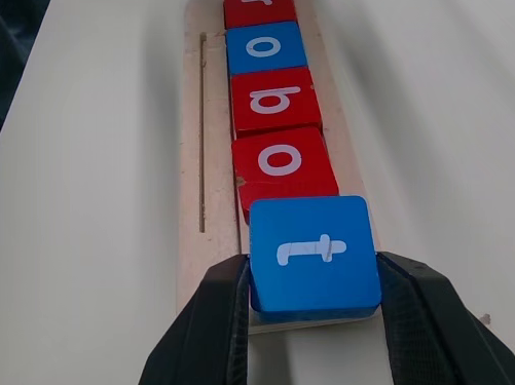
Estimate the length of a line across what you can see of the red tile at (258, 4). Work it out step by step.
Physical size ≈ 3.1 cm
Opposite edges: (224, 9), (292, 0)
Size in pixels = √((292 − 224)² + (9 − 0)²) = 69 px
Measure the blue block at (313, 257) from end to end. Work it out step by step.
Physical size ≈ 2.9 cm
Opposite edges: (251, 261), (374, 255)
Size in pixels = √((374 − 251)² + (261 − 255)²) = 123 px
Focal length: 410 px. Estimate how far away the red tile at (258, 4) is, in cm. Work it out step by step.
Depth = focal length × physical size ÷ size in pixels = 410 × 3.1 ÷ 69 = 18.4 cm
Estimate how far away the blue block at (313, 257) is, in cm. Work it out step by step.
Depth = focal length × physical size ÷ size in pixels = 410 × 2.9 ÷ 123 = 9.7 cm
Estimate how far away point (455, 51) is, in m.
0.183
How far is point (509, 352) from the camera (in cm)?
6.3
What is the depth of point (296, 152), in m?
0.133
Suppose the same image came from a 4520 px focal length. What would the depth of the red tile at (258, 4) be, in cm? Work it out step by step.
Depth = focal length × physical size ÷ size in pixels = 4520 × 3.1 ÷ 69 = 203.1 cm
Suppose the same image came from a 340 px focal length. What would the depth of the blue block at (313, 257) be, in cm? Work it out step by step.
Depth = focal length × physical size ÷ size in pixels = 340 × 2.9 ÷ 123 = 8.0 cm
